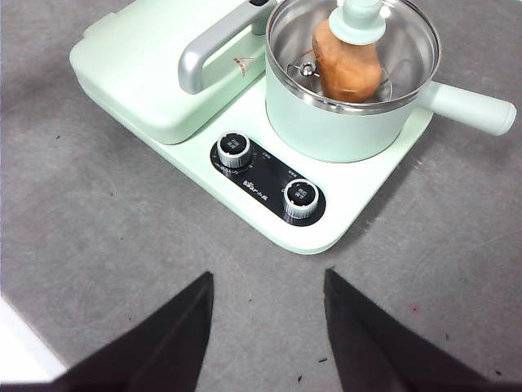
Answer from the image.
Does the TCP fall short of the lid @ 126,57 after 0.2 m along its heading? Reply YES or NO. YES
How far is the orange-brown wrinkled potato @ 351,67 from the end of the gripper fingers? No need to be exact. 0.27 m
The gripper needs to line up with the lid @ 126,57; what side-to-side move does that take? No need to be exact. 0.15 m to the left
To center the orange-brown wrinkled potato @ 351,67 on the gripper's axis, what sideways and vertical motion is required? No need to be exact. 0.08 m to the right, then 0.06 m up
